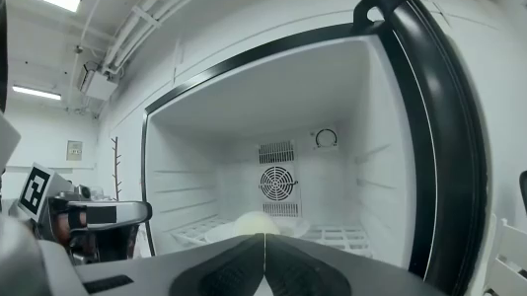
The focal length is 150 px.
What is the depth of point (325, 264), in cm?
6.3
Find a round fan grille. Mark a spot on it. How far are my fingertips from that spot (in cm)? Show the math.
Where the fingertips would meet: pixel (258, 229), depth ≈ 10.7 cm
Round fan grille: pixel (277, 184), depth ≈ 34.1 cm
Forward = object depth − fingertip depth = 34.1 − 10.7 = 23.4 cm
Right of the fingertips ≈ 3.1 cm
Down from the fingertips ≈ 0.4 cm
Distance = √(forward² + right² + down²) = √(23.4² + 3.1² + 0.4²) = 23.6 cm
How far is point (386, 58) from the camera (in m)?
0.10
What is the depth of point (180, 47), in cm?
130.8
